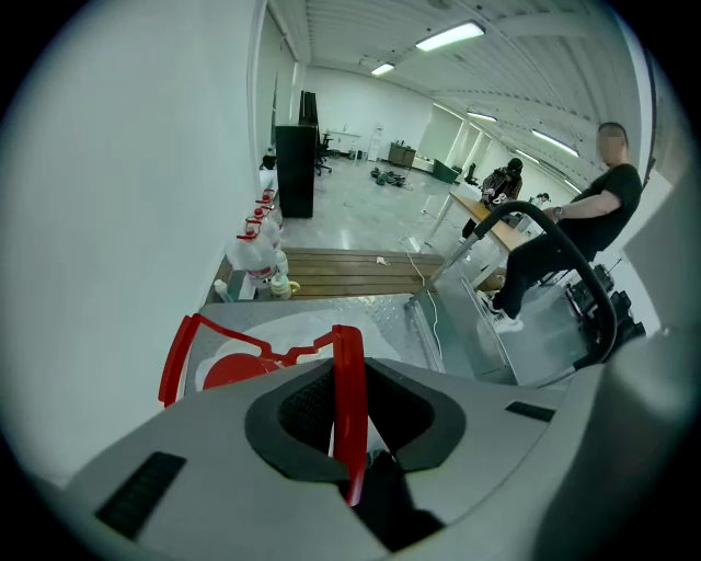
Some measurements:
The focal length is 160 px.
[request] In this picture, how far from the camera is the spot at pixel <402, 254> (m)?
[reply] 1.74
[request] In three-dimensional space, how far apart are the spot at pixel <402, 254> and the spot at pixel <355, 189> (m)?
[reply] 2.03
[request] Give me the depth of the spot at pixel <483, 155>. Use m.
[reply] 5.03
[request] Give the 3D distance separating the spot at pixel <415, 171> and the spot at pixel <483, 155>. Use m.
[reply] 3.63
